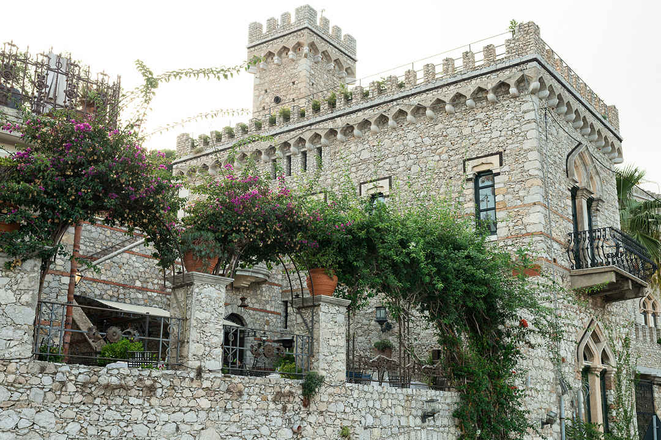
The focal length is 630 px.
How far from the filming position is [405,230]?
12.1m

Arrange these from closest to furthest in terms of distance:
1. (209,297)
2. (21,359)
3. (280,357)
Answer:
1. (21,359)
2. (209,297)
3. (280,357)

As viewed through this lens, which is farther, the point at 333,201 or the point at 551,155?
the point at 551,155

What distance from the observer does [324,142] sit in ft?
59.5

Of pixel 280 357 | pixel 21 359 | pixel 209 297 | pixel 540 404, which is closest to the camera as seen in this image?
pixel 21 359

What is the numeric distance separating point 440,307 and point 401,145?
5.41 metres

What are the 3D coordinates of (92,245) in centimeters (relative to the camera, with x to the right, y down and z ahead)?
(-537, 57, 1425)

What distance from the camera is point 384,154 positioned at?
1711 cm

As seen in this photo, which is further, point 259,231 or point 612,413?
point 612,413

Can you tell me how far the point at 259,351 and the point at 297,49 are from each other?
13356 mm

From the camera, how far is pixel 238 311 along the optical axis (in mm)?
17266

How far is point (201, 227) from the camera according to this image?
387 inches

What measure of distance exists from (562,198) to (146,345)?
428 inches

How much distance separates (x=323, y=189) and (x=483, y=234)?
3.68m

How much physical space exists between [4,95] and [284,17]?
1281cm

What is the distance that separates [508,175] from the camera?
15023 mm

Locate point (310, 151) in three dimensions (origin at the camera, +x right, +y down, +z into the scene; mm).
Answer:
(-579, -1986, 18422)

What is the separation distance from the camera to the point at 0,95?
11148 mm

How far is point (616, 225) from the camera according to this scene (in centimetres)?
1841

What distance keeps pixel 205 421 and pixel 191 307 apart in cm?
157

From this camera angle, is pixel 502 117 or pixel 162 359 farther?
pixel 502 117

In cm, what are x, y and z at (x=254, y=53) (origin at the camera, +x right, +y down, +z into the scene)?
(-271, -599, 2272)

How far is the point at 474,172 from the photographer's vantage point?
15484 mm
